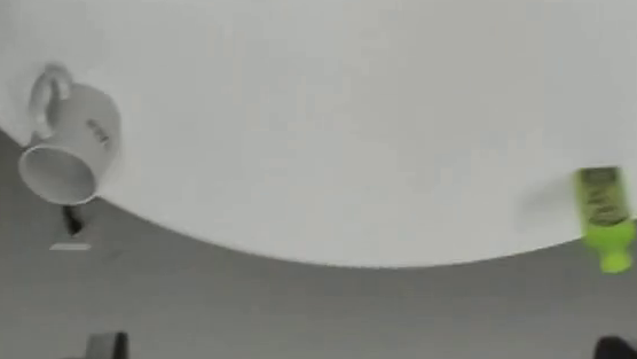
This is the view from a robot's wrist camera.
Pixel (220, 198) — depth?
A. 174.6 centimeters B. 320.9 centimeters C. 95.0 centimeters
C. 95.0 centimeters

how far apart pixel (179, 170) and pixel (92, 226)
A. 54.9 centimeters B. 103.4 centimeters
A. 54.9 centimeters

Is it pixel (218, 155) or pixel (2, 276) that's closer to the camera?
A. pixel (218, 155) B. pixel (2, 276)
A. pixel (218, 155)

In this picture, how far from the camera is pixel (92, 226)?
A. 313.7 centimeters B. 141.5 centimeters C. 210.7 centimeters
B. 141.5 centimeters

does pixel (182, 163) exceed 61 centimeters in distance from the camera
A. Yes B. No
A. Yes

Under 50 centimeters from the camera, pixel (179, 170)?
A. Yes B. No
B. No

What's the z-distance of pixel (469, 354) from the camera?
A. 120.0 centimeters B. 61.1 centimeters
A. 120.0 centimeters

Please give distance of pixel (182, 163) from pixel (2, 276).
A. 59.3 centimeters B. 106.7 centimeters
A. 59.3 centimeters

